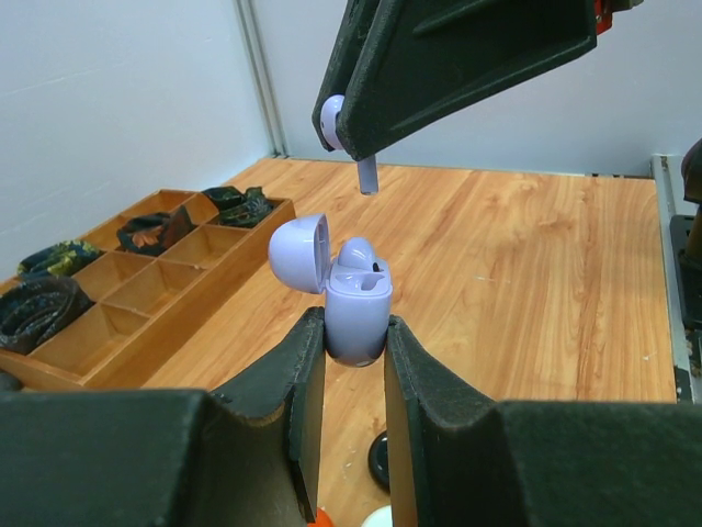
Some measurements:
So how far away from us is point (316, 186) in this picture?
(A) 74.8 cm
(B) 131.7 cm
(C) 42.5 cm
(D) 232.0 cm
A
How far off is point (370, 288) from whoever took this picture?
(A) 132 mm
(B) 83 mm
A
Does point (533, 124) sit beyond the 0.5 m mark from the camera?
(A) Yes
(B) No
A
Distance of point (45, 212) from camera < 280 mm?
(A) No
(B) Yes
A
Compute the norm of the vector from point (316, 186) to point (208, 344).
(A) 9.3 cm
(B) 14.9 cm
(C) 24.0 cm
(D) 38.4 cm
D
